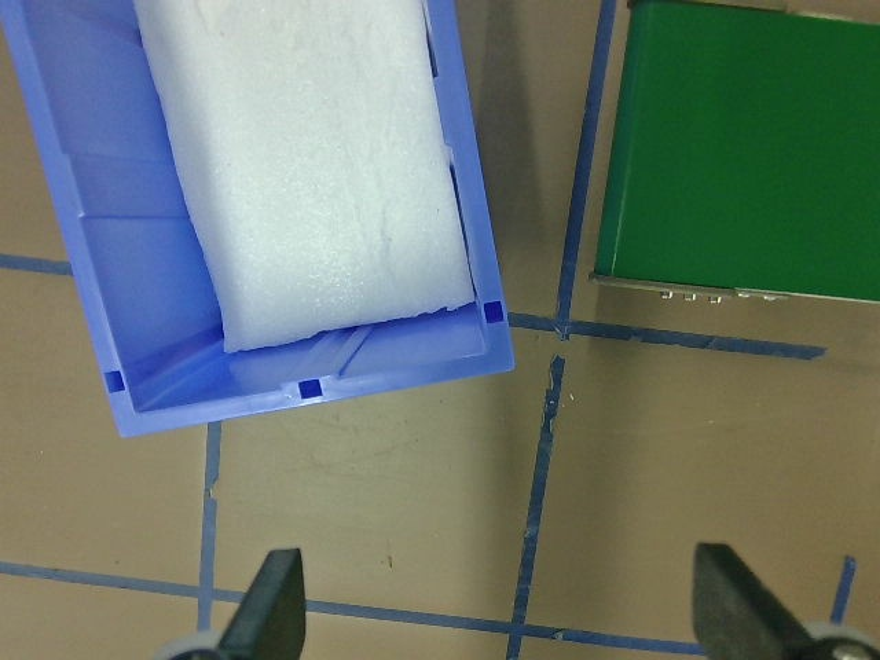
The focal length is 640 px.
Question: From the end effector's own viewpoint, up or down to point at the white foam located at (x=310, y=150)?
Answer: up

Question: Give me the depth of the white foam located at (x=310, y=150). In millimeters, please.
Answer: 398

Question: lateral delta fingertips to the white foam located at (x=310, y=150)
In millimeters, please. Count right as positive.
Answer: -98

